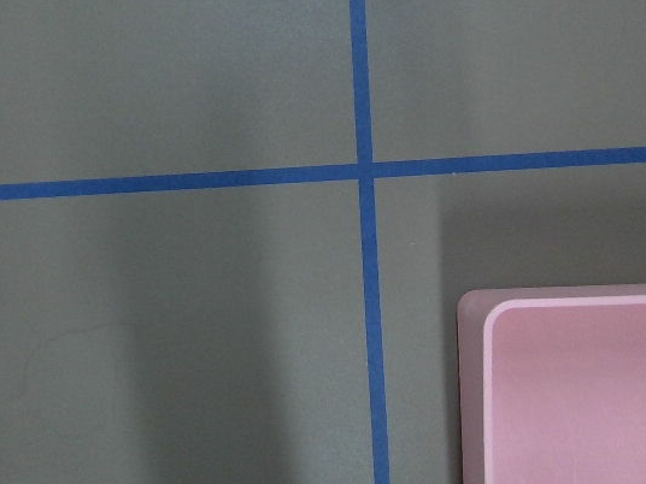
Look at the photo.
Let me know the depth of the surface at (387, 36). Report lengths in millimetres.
350 millimetres
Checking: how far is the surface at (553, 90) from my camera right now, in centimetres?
34.9 centimetres
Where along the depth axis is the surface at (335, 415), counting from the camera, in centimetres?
36.3 centimetres
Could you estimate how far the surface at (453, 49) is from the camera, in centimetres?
34.9 centimetres
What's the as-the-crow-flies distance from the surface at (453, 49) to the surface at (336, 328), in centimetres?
19.3 centimetres
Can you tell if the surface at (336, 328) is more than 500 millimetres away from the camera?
no
